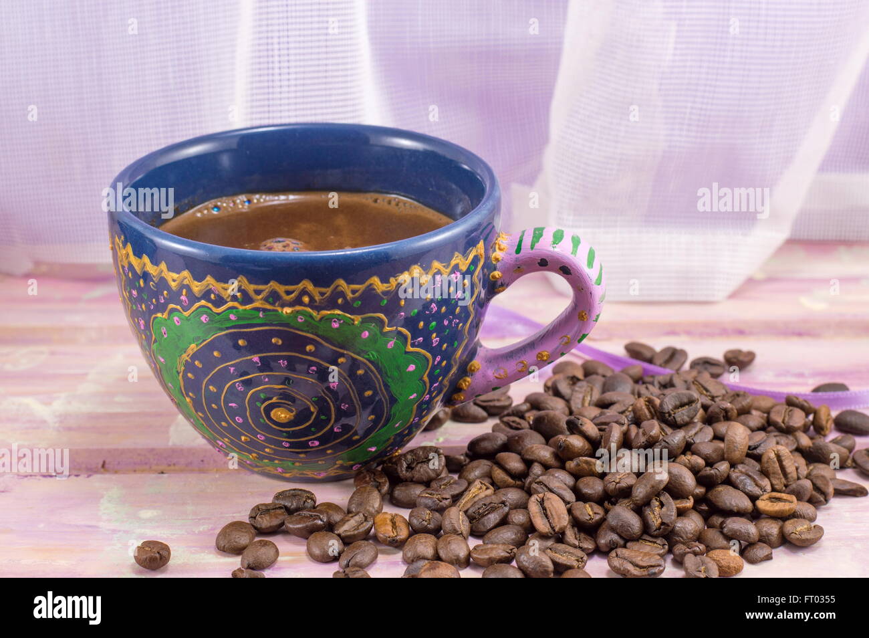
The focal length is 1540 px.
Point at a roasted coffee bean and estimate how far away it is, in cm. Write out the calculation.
Location: (634, 563)
Endpoints: (607, 559), (663, 568)
Apparent size = √((663 − 607)² + (568 − 559)²) = 57 px
Physical size ≈ 1.1 cm
Depth = focal length × physical size / apparent size = 1540 × 1.1 / 57 = 29.7 cm
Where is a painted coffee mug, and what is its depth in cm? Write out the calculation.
Location: (331, 307)
Endpoints: (122, 297), (602, 297)
Apparent size = 602 − 122 = 480 px
Physical size ≈ 9.6 cm
Depth = focal length × physical size / apparent size = 1540 × 9.6 / 480 = 30.8 cm
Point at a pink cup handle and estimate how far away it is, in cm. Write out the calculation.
Location: (553, 335)
Endpoints: (455, 404), (577, 235)
Apparent size = √((577 − 455)² + (404 − 235)²) = 208 px
Physical size ≈ 4.3 cm
Depth = focal length × physical size / apparent size = 1540 × 4.3 / 208 = 31.8 cm
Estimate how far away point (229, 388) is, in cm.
30.4
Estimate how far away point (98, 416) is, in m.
0.36
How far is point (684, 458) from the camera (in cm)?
32.9
